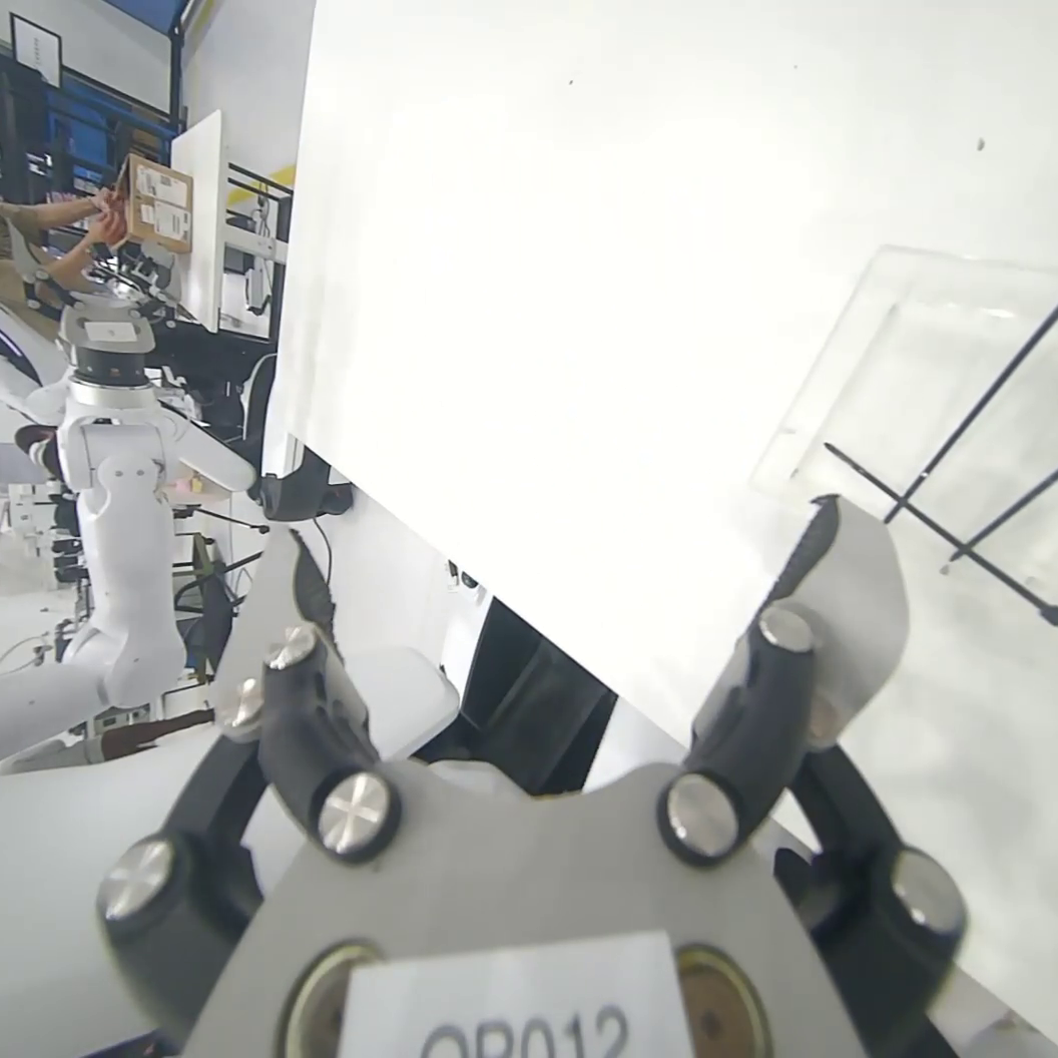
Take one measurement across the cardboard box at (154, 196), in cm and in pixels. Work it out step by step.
True size ≈ 23.1 cm
Opposite edges: (153, 241), (155, 162)
Size in pixels = √((155 - 153)² + (241 - 162)²) = 79 px
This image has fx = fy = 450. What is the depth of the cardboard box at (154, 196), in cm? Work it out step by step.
Distance = focal length · true size / size in pixels = 450 · 23.1 / 79 = 131.6 cm
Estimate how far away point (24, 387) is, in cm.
122.4
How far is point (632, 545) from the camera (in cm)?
27.2
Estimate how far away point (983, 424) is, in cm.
16.7
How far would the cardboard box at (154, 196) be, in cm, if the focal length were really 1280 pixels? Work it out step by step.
Distance = focal length · true size / size in pixels = 1280 · 23.1 / 79 = 374.3 cm
